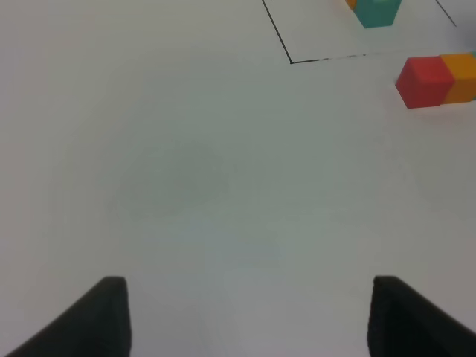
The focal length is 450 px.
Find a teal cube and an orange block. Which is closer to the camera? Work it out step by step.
Teal cube: at (374, 13), depth ~ 56.0 cm
Orange block: at (460, 63), depth ~ 48.4 cm
Comparison: 48.4 < 56.0
Answer: orange block
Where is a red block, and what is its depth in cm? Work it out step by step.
Position in the image: (425, 81)
Edges: (396, 83), (453, 81)
Apparent span = sqrt((453 - 396)**2 + (83 - 81)**2) = 57 px
Actual span ~ 6.0 cm
Depth = focal length * actual span / apparent span = 450 * 6.0 / 57 = 47.4 cm
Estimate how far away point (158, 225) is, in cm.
38.9
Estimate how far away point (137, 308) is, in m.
0.344
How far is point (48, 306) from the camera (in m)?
0.339
